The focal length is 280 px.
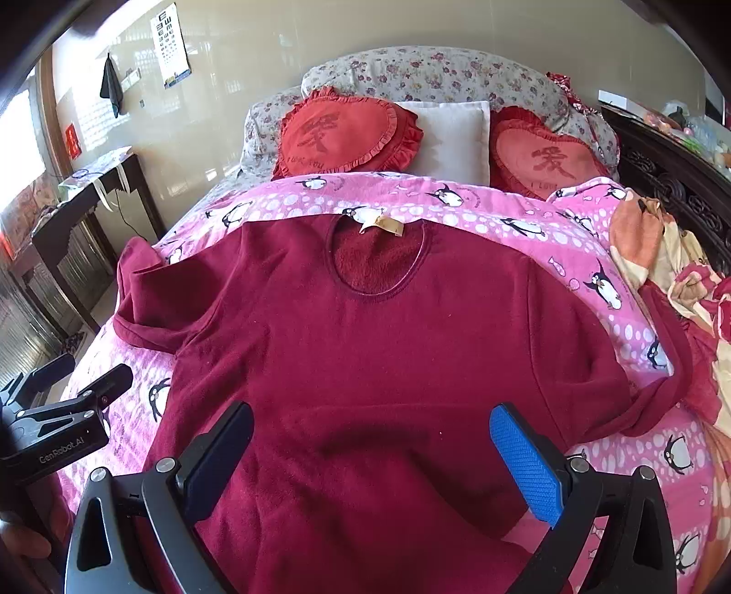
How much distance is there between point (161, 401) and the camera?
0.802 feet

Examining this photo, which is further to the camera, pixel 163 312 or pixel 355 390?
pixel 163 312

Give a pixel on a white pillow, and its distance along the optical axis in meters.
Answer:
(452,137), 0.597 meters

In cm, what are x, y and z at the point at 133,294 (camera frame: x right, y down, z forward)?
(-29.2, -3.8, 26.1)

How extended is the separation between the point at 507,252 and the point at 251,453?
11.70 inches

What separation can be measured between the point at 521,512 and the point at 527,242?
0.263 m

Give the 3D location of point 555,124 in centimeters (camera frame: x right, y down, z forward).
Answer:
(62.7, -66.7, 60.0)

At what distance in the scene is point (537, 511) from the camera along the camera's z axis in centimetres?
6.1

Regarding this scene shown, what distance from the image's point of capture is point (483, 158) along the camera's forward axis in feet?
2.086

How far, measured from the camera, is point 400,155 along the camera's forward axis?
0.574 meters

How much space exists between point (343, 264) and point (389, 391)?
0.436 ft

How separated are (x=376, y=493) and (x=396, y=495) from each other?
1.5cm

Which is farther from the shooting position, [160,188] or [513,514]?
[160,188]

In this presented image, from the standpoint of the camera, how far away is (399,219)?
1.044ft

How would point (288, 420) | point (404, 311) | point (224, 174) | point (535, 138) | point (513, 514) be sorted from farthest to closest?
point (224, 174) → point (535, 138) → point (404, 311) → point (288, 420) → point (513, 514)

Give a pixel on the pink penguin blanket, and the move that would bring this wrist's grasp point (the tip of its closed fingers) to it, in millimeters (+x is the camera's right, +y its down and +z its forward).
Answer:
(526,220), offset (205, -172, 178)

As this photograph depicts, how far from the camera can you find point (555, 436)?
0.531 feet

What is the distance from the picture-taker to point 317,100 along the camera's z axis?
0.631 meters

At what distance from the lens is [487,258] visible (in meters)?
0.252

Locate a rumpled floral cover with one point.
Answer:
(676,274)
